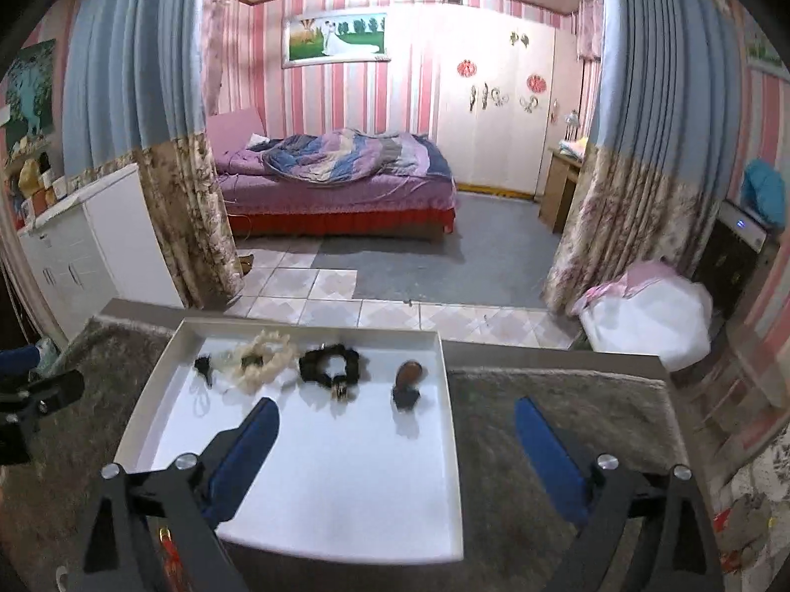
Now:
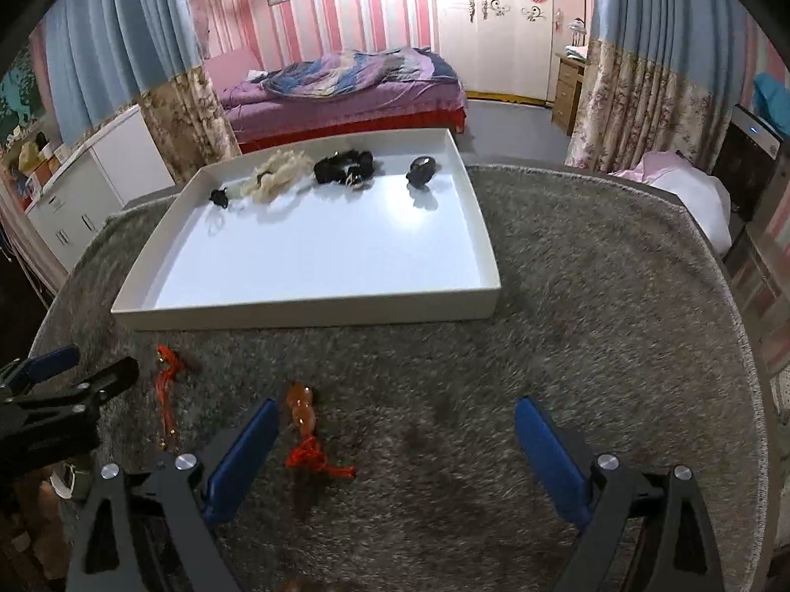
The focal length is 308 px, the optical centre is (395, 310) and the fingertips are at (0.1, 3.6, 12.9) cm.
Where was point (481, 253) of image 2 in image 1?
[452, 510]
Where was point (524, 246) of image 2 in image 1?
[496, 482]
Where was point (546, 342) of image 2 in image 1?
[496, 575]
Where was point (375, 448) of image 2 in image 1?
out of view
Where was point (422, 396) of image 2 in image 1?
out of view
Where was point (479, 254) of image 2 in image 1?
[451, 510]
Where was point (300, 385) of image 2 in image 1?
out of view
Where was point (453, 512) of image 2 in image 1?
out of view
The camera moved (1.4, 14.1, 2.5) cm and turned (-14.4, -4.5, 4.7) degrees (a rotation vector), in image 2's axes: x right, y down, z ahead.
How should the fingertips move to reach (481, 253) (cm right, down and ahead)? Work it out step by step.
In image 1: (452, 510)
Lens distortion: too large to triangulate
Estimated depth ≈ 21.8 cm
Right of the camera ≈ 6.3 cm
Down from the camera ≈ -4.2 cm
Offset = (right, down, depth) - fingertips = (6.3, -4.2, 21.8) - (0.1, 3.6, 12.9) = (6.2, -7.8, 8.9) cm
Would the fingertips close on that exact spot? no
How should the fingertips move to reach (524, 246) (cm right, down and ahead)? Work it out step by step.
In image 1: (496, 482)
Lens distortion: too large to triangulate
Estimated depth ≈ 24.0 cm
Right of the camera ≈ 10.9 cm
Down from the camera ≈ -5.4 cm
Offset = (right, down, depth) - fingertips = (10.9, -5.4, 24.0) - (0.1, 3.6, 12.9) = (10.8, -9.0, 11.1) cm
Would the fingertips close on that exact spot? no
